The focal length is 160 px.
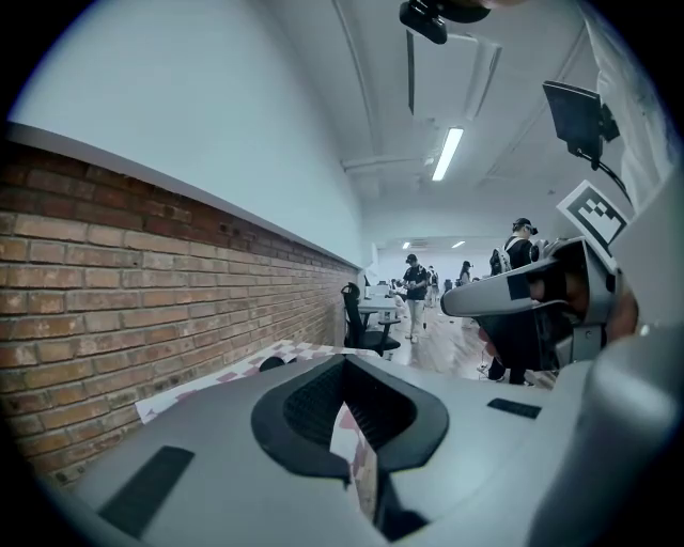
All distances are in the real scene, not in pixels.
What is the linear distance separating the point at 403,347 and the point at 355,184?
315.4cm

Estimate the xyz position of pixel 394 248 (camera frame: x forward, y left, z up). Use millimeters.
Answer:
(5316, -1797, 934)

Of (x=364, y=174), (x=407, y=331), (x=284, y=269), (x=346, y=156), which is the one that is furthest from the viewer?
(x=407, y=331)

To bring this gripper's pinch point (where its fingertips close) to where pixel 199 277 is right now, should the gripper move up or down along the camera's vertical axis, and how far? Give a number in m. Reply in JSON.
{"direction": "up", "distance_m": 0.048}

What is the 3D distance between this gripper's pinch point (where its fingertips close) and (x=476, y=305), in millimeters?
107

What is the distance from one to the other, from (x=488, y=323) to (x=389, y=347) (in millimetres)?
1698

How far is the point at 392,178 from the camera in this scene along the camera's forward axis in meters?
2.841

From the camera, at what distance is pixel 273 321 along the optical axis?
924mm

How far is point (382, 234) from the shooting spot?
11.401 feet

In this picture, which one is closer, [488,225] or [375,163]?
[375,163]

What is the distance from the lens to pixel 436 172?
2.141 m

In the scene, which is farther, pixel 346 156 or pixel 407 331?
pixel 407 331

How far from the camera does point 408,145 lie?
206.9 cm

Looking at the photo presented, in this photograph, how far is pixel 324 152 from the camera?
1.391m

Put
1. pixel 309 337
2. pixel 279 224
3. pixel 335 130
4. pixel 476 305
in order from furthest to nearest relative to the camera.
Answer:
pixel 335 130 > pixel 309 337 > pixel 279 224 > pixel 476 305

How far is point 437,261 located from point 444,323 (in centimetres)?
236.6

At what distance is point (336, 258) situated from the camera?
6.568 feet

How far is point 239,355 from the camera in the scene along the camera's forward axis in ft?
2.163

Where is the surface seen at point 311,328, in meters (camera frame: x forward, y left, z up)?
(1.408, 0.277, -0.479)

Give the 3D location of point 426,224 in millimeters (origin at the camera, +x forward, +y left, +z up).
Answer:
(3223, -1859, 1119)

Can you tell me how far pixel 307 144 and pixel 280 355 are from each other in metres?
1.472

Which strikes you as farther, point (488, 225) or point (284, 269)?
point (488, 225)

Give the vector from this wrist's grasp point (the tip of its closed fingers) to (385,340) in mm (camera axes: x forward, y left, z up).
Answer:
(1448, -432, -609)

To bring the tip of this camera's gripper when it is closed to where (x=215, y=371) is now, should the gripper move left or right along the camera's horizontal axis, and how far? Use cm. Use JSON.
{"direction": "left", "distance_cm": 54.4}

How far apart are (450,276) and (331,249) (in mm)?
5213

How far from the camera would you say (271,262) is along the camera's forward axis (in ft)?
3.084

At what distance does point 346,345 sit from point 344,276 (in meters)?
1.133
